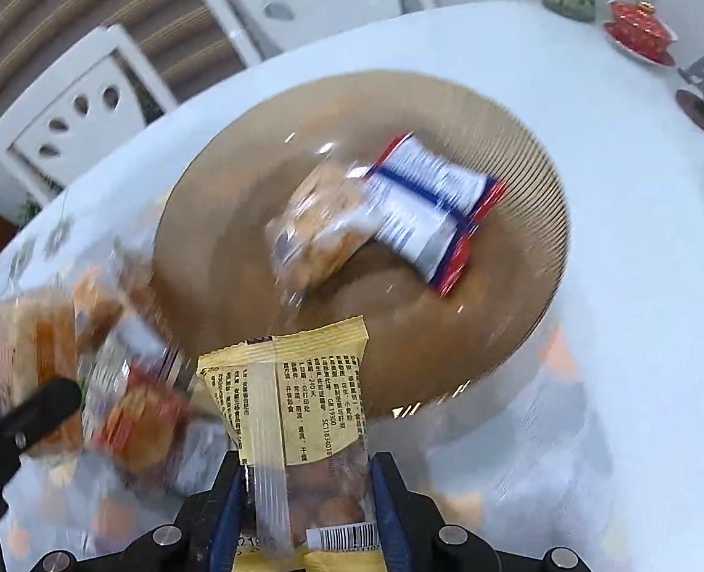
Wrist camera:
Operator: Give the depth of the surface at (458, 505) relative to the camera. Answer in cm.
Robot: 19.7
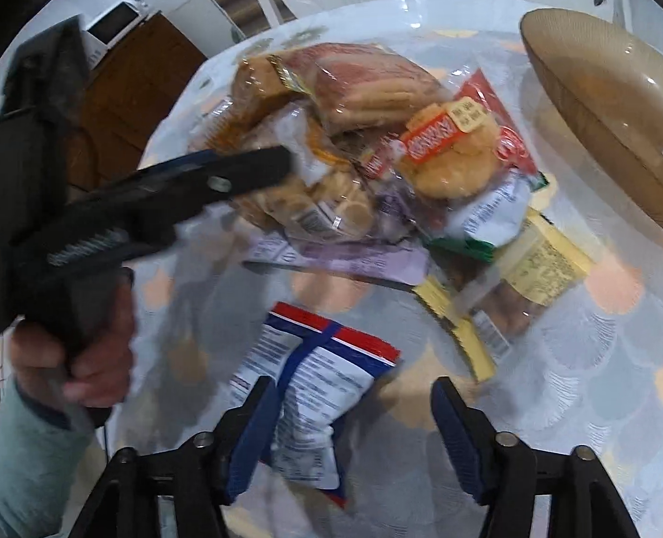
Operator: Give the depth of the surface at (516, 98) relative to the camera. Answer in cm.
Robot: 18.8
